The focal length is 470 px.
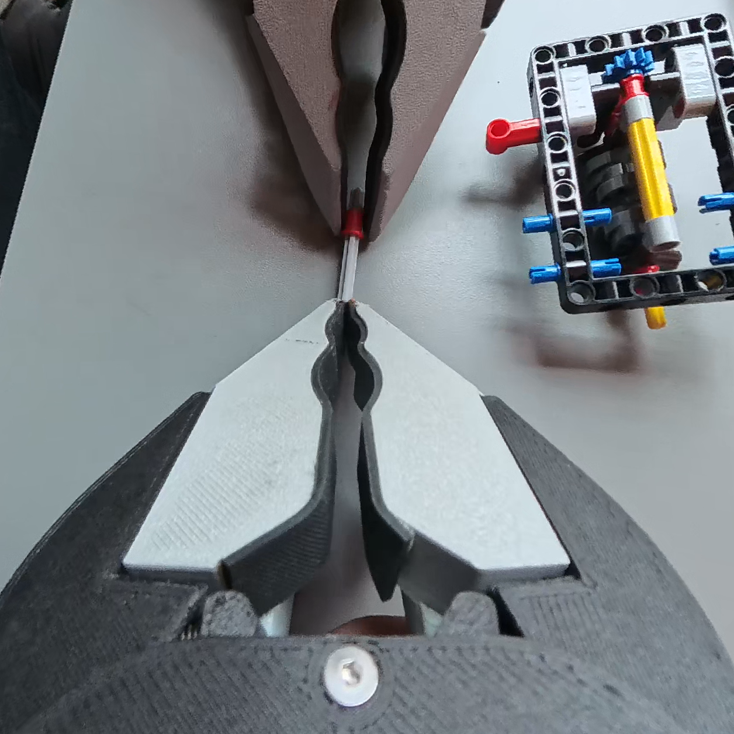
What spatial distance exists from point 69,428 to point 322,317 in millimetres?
88

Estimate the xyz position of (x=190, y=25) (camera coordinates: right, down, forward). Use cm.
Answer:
(-6.9, -13.2, 17.4)

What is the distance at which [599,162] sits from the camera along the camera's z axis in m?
0.155

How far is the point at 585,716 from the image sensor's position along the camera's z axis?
4.9 cm

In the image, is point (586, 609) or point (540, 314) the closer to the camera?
point (586, 609)

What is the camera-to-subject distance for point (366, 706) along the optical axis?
0.161 feet

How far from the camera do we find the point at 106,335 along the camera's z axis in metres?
0.148

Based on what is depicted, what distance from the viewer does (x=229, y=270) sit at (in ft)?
0.508

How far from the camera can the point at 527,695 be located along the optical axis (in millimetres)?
50

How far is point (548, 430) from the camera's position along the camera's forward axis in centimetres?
14.9

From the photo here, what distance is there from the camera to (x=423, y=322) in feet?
0.507

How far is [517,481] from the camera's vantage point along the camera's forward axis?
7.9 centimetres

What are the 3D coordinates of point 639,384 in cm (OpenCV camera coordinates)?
(8.6, 0.5, 15.3)

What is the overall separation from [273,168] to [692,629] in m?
0.163

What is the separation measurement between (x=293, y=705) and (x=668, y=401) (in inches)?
5.80

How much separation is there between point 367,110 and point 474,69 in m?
0.044

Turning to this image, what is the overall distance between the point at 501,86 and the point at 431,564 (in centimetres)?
17.5

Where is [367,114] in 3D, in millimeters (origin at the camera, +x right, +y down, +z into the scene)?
(0, -94, 170)

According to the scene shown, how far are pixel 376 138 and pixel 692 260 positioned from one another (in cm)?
11.4
